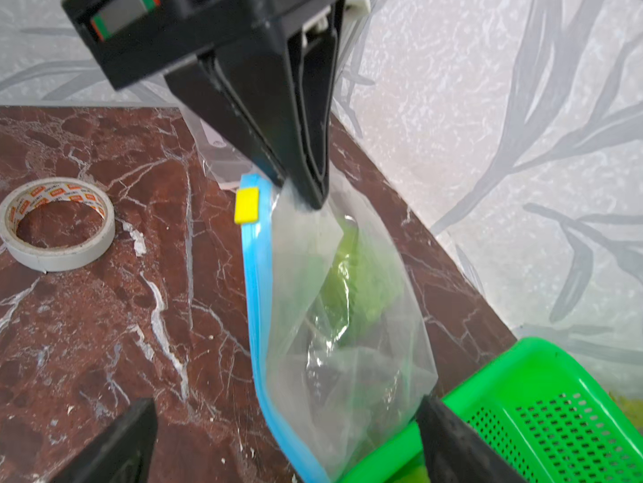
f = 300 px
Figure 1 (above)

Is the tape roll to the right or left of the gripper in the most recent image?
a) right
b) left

b

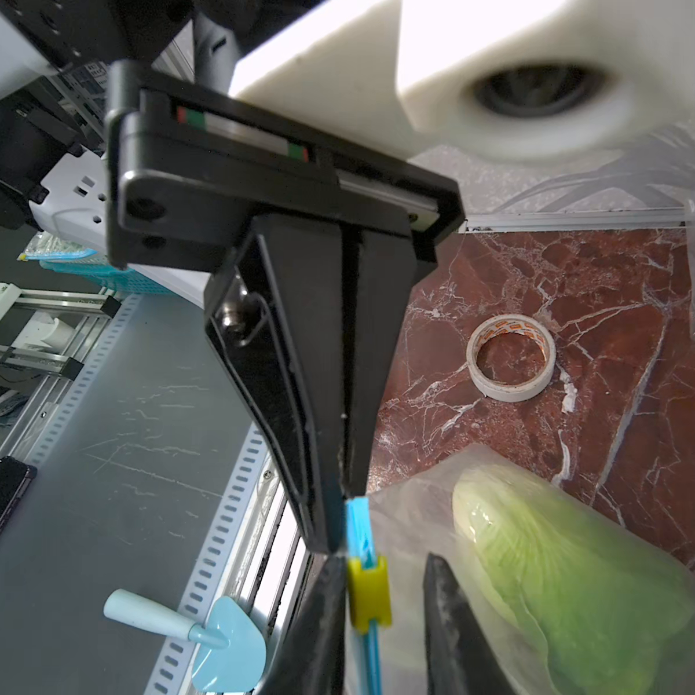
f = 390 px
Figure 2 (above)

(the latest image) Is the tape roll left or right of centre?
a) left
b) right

b

